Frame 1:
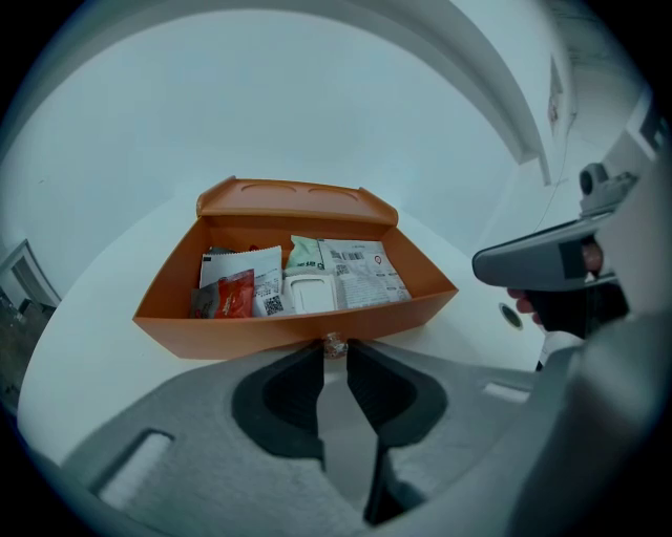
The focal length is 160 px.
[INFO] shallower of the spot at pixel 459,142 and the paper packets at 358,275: the paper packets at 358,275
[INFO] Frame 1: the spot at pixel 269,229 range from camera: 15.9 cm
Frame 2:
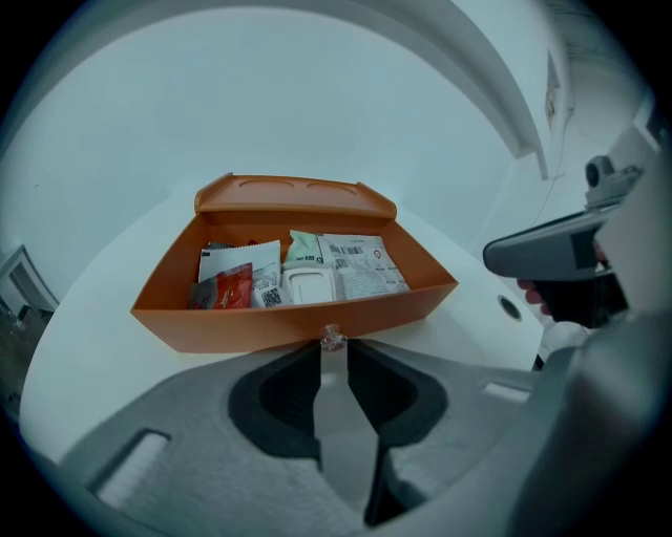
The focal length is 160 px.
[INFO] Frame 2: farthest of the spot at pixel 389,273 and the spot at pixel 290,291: the spot at pixel 389,273
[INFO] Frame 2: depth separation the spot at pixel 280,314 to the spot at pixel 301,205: 6.5 cm
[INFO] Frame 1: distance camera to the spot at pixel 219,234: 14.4 cm
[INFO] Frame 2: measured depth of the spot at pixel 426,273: 14.9 cm
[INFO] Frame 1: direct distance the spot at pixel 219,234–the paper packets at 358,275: 15.4 cm
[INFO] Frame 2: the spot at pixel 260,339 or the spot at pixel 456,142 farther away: the spot at pixel 456,142
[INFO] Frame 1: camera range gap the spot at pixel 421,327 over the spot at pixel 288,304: 3.6 cm
